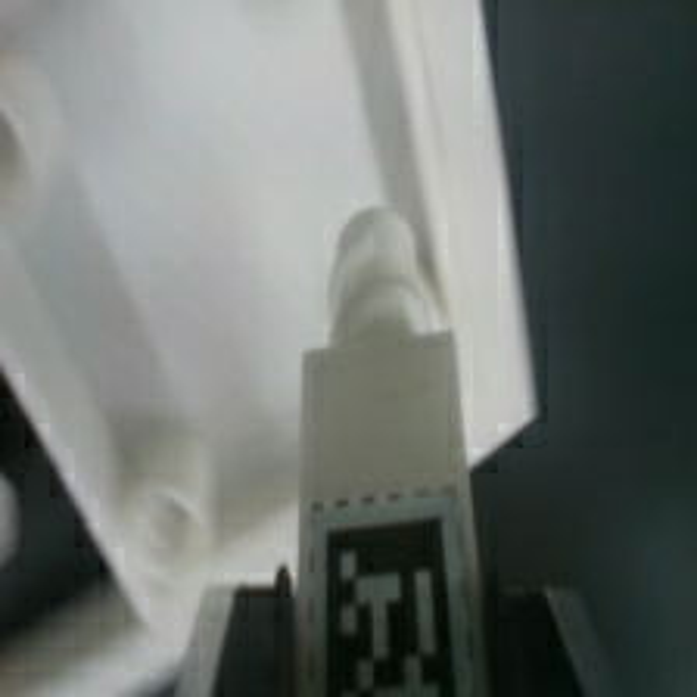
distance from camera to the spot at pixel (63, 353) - 21.4 centimeters.
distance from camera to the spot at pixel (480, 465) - 27.3 centimeters.
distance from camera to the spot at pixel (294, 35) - 18.6 centimeters.
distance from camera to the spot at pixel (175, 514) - 23.2 centimeters.
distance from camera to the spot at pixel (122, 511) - 22.9 centimeters.
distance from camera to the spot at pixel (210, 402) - 23.0 centimeters.
